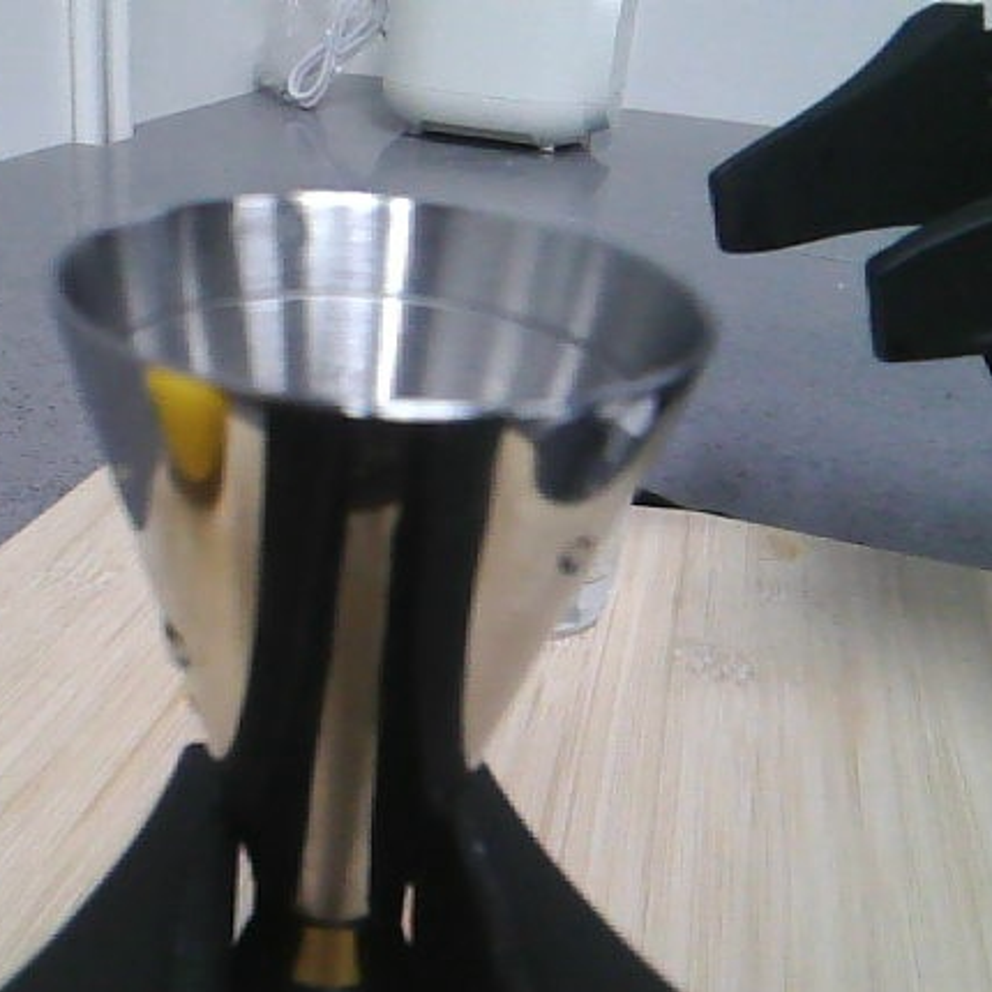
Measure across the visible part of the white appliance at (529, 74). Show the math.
Physical size ≈ 20.1 cm
Opposite edges: (386, 74), (624, 74)
Apparent size = 624 − 386 = 238 px
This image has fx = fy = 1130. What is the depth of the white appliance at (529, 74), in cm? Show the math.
Distance = focal length × physical size / apparent size = 1130 × 20.1 / 238 = 95.4 cm
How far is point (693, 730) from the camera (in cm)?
26.0
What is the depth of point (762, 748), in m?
0.256
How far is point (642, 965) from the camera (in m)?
0.073
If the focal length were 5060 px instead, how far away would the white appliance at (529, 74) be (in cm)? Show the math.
Distance = focal length × physical size / apparent size = 5060 × 20.1 / 238 = 427.3 cm
